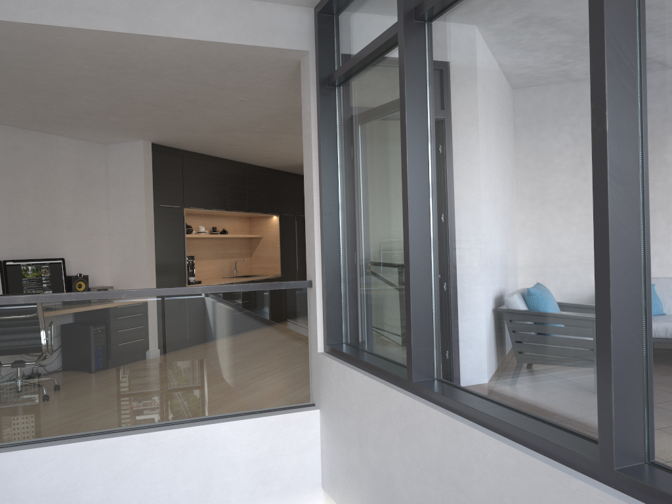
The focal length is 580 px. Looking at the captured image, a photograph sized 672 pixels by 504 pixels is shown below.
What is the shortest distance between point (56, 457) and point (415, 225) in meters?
2.54

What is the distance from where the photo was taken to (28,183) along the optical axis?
6362mm

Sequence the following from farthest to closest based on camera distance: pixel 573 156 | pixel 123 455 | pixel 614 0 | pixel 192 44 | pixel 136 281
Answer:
1. pixel 136 281
2. pixel 192 44
3. pixel 123 455
4. pixel 573 156
5. pixel 614 0

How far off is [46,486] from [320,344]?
1.88 metres

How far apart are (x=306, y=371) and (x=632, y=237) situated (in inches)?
109

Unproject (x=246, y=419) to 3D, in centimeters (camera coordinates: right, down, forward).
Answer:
(-60, 112, 389)

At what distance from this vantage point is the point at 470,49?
2556mm

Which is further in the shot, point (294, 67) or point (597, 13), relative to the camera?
point (294, 67)

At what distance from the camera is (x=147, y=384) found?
12.3 ft

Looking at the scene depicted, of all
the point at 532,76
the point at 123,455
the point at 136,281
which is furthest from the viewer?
the point at 136,281

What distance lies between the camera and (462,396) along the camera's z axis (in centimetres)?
259

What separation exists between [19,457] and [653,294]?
11.2ft

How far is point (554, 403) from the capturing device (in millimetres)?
2135

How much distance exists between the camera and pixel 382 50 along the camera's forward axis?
3.31 meters

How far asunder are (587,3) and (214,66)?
3014 mm

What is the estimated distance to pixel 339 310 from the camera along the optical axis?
4065mm

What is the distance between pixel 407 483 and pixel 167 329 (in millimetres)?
1837

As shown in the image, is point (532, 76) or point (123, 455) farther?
point (123, 455)

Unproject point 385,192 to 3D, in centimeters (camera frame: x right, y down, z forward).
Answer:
(29, -35, 338)

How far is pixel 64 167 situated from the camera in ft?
22.3

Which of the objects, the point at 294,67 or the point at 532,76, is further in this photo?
the point at 294,67

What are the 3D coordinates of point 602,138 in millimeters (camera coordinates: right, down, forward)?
(795, -339, 1735)

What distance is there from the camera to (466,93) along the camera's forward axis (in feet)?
8.53
